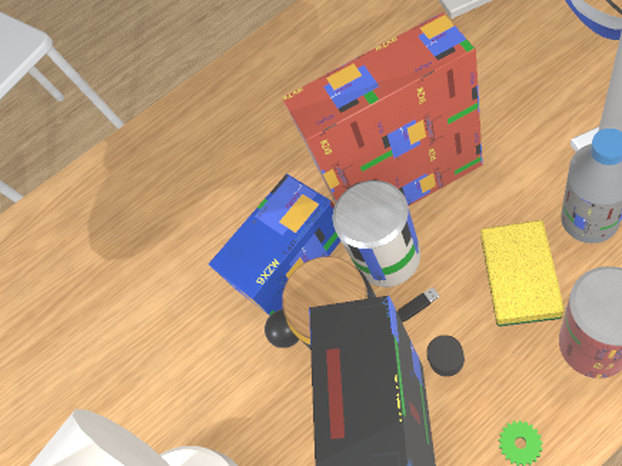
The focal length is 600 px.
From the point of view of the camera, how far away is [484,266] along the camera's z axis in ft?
2.064

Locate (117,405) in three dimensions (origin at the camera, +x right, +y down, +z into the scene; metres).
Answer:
(-0.205, 0.184, 0.681)

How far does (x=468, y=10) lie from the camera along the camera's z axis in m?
0.786

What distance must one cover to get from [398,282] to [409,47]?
245mm

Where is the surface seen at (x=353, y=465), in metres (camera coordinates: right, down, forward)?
(0.028, 0.145, 0.384)

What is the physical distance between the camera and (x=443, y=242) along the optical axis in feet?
2.146

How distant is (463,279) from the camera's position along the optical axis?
0.630 m

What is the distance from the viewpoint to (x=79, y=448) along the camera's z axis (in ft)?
1.373

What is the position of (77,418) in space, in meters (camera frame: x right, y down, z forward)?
(-0.161, 0.128, 0.443)

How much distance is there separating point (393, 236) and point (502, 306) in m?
0.133

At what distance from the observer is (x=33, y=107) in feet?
7.620

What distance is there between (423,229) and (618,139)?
9.25 inches

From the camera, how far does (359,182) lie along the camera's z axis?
1.982 feet

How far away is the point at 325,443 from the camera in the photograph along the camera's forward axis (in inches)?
15.52

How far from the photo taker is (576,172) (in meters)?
0.530
